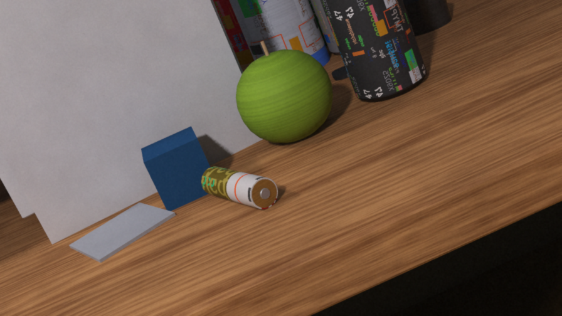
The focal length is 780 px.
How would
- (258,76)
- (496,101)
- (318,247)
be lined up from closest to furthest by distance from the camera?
(318,247)
(496,101)
(258,76)

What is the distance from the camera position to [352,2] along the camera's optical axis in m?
0.516

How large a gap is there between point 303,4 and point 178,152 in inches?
9.84

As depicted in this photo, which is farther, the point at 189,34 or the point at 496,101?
the point at 189,34

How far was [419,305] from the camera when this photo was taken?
1.677 m

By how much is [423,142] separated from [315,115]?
0.091m

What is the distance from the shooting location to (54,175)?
0.528m

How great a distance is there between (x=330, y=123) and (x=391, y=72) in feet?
0.179

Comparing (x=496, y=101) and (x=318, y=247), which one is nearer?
(x=318, y=247)

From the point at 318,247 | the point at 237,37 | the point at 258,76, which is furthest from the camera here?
the point at 237,37

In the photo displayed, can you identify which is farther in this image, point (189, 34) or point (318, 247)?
point (189, 34)

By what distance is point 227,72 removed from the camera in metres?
0.553

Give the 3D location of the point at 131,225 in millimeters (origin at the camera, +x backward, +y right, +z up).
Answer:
(-503, -97, -44)

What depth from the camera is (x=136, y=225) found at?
49.9 cm

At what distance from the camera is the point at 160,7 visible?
52.9cm

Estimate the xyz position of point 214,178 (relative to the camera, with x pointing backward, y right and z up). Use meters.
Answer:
(-0.478, -0.041, -0.013)

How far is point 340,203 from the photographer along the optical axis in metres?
0.413

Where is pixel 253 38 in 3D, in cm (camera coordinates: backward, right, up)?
(-69.3, -2.4, 10.6)

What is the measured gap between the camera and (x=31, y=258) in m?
0.526

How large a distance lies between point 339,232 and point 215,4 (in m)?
0.502

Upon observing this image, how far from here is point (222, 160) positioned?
1.845 ft

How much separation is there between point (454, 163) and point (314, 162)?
10.7 cm

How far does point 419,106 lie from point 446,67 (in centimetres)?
6.9
